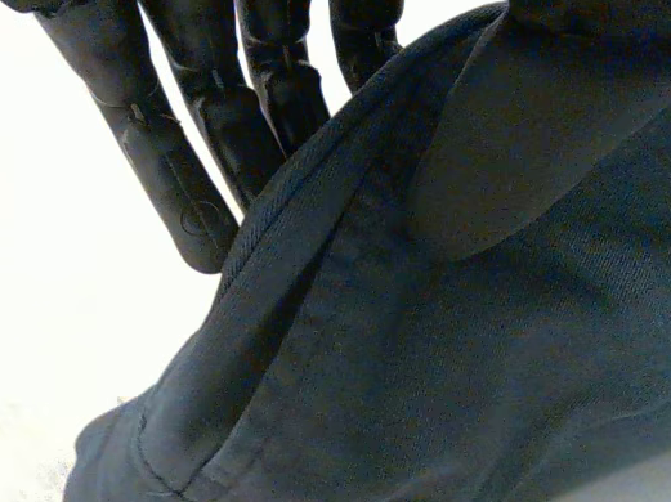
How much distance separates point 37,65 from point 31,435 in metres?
0.387

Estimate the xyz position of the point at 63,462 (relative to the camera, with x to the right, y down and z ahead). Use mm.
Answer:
(-277, 216, 513)

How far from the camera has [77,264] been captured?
53.9 centimetres

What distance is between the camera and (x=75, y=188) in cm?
54.6

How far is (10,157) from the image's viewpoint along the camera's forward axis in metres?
0.525

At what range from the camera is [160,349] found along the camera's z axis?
56.1cm

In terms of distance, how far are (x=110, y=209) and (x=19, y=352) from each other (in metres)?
0.170

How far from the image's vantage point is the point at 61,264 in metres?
0.533

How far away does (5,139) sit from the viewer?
0.525 m

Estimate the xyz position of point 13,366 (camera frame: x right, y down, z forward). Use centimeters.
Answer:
(-32.2, 11.5, 50.6)

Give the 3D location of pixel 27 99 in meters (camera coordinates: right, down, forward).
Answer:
(-0.324, -0.160, 0.537)

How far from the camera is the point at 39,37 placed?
54.9 cm

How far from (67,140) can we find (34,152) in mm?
35

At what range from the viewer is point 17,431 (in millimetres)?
501

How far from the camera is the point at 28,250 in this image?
52.2 cm

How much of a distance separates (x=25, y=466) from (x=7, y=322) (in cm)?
14.4
